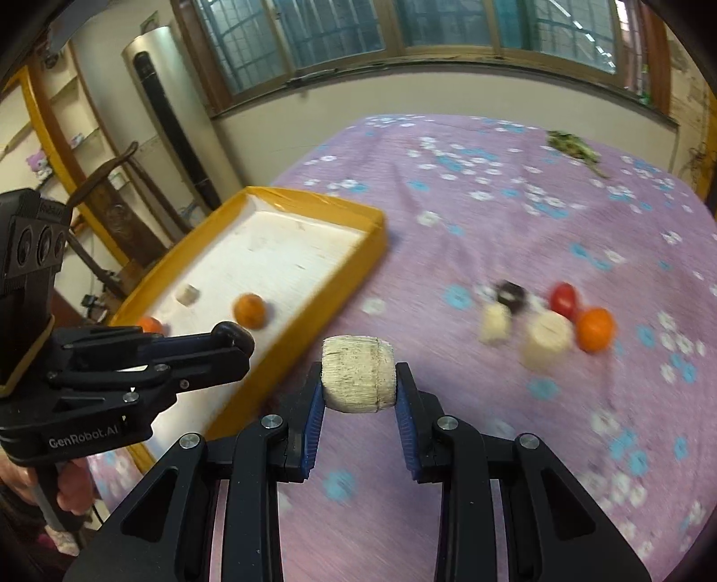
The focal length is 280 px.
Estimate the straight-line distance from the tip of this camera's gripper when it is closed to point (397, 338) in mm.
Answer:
83

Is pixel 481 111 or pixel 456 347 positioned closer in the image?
pixel 456 347

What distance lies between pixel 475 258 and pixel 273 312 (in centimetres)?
19.5

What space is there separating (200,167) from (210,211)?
1.127ft

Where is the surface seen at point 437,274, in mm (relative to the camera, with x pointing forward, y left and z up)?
(235, -71, 21)

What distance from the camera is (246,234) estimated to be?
0.341 meters

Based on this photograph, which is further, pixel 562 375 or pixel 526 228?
pixel 526 228

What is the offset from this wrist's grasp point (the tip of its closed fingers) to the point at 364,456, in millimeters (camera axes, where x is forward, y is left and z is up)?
(27, -4, -65)

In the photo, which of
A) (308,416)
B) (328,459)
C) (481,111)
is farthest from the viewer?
(481,111)

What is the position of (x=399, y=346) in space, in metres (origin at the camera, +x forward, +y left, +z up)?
(0.202, -0.032, -0.036)

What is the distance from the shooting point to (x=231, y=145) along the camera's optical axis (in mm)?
1628

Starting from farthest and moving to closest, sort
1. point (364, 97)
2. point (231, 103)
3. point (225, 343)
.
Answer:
point (231, 103) > point (364, 97) > point (225, 343)

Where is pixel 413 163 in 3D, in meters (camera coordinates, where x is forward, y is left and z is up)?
(0.379, -0.087, 0.206)

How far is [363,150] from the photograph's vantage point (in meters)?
0.441

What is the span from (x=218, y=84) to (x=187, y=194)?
0.840m

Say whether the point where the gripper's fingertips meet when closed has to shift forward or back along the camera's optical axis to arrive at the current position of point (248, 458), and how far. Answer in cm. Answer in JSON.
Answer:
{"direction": "back", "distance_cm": 6.9}

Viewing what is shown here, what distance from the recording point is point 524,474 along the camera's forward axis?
0.171 ft

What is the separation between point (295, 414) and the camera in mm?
83

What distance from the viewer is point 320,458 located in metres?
0.161

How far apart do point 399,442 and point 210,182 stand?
1907mm

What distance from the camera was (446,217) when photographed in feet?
0.918

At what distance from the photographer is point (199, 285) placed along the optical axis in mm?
299

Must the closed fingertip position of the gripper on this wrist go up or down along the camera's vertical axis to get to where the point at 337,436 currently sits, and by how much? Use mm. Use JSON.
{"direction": "down", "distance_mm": 56}

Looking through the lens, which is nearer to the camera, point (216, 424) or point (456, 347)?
point (216, 424)

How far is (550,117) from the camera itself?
2.408ft

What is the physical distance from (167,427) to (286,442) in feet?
0.681

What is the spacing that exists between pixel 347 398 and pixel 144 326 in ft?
0.882
